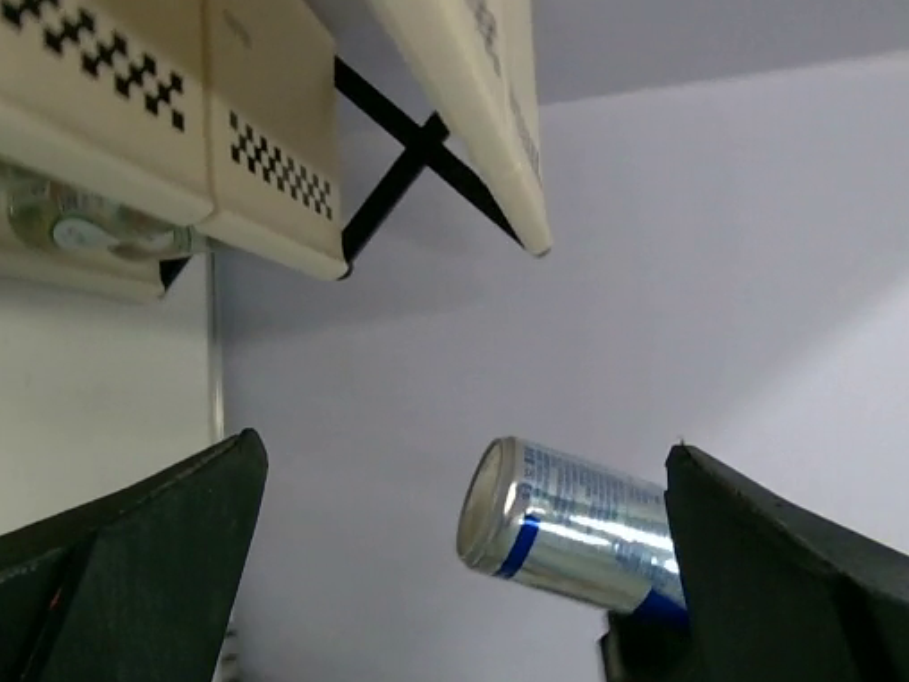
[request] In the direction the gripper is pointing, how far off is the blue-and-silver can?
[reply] roughly 3.4 cm
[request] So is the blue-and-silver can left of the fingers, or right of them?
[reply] right
